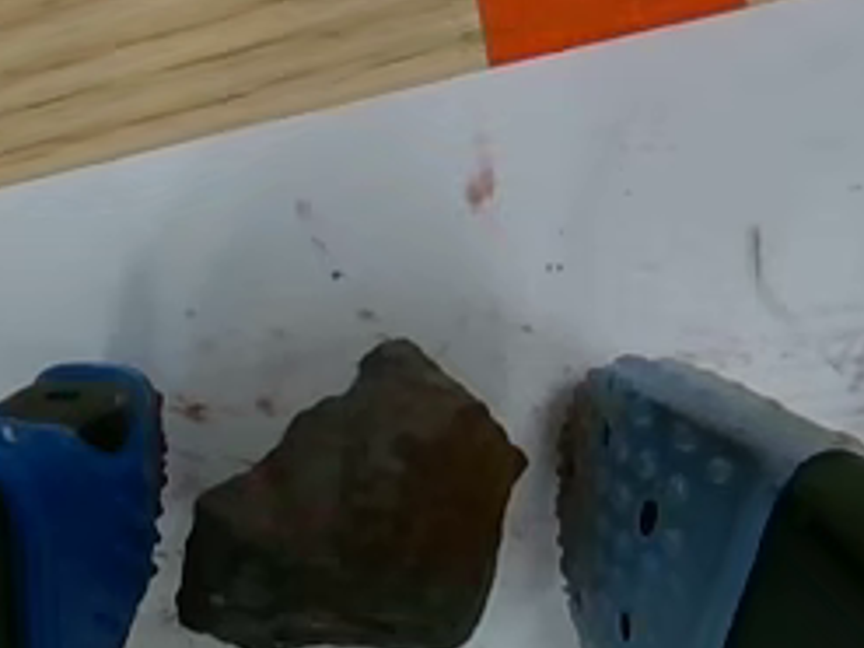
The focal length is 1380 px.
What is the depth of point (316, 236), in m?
0.112
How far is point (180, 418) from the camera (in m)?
0.118
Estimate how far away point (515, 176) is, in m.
0.111
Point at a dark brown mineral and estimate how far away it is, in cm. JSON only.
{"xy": [355, 537], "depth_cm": 12.5}
